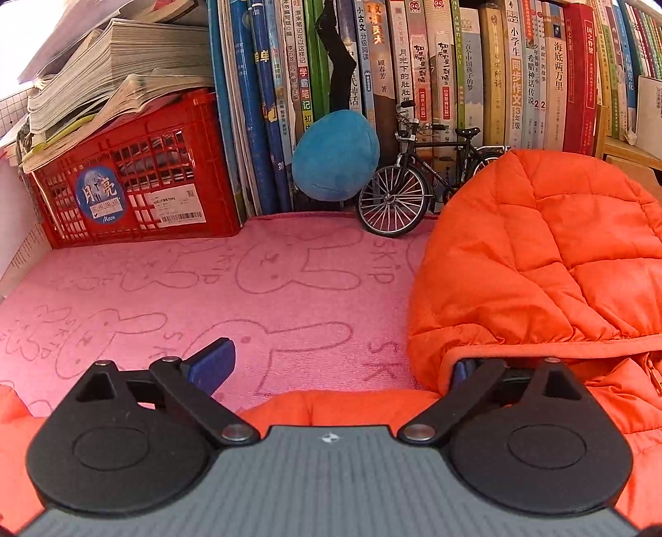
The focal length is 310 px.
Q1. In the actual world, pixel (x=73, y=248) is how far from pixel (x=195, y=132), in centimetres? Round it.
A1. 27 cm.

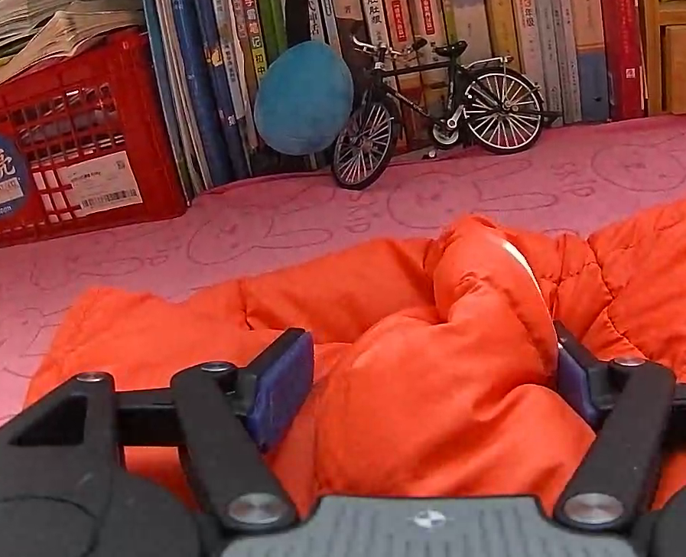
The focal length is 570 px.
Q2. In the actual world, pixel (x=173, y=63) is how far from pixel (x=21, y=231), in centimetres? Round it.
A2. 20 cm.

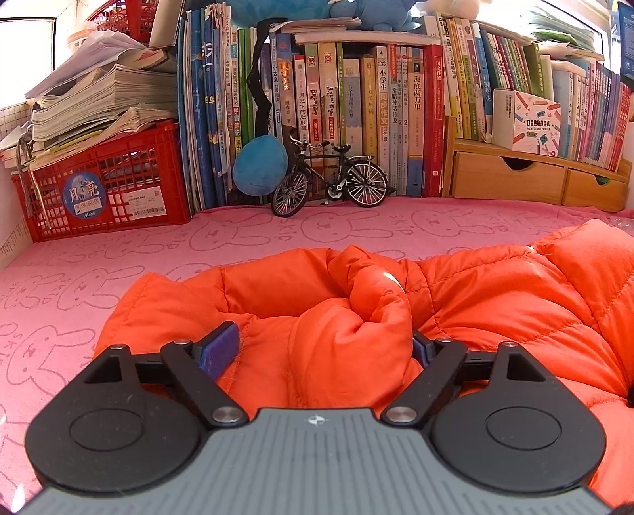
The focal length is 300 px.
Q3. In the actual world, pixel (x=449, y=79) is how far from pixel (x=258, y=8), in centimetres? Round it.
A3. 29 cm.

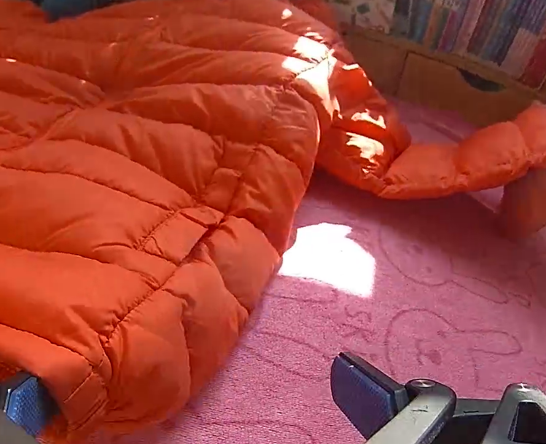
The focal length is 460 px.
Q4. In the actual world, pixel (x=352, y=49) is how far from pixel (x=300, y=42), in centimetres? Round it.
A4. 27 cm.

